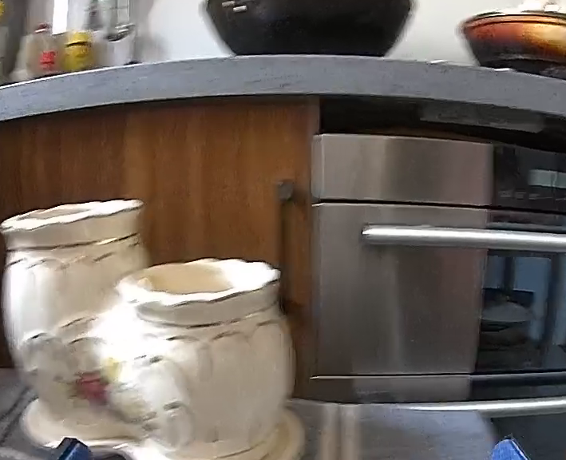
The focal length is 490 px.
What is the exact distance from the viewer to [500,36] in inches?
29.81

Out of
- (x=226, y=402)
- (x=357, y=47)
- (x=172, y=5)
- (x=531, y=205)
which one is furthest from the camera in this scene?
(x=172, y=5)

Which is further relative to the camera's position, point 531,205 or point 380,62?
point 531,205

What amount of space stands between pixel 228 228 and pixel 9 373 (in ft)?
0.934

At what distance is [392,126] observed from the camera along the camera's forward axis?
59.4cm

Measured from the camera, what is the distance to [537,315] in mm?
562

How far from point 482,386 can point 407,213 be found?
0.813 feet

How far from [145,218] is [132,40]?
69.6cm

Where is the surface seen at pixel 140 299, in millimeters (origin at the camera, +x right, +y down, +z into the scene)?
(-66, 31, 219)

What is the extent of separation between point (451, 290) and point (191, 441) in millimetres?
422

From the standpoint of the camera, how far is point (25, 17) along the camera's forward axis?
1.054 metres

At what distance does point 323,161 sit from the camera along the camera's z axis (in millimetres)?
546

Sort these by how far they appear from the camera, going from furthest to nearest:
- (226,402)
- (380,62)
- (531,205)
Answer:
1. (531,205)
2. (380,62)
3. (226,402)

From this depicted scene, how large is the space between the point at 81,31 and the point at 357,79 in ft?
2.711

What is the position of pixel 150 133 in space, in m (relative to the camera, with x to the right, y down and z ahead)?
(-0.151, -0.114, 0.547)

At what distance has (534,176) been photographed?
1.767 feet

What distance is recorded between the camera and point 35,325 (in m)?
0.238

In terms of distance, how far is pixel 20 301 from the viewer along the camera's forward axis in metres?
0.241

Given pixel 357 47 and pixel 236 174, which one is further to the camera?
pixel 357 47

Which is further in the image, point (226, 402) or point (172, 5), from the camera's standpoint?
point (172, 5)

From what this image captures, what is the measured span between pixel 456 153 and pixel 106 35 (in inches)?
34.10

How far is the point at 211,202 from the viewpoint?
1.822ft

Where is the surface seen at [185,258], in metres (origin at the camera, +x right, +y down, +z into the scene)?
(-0.113, 0.031, 0.564)
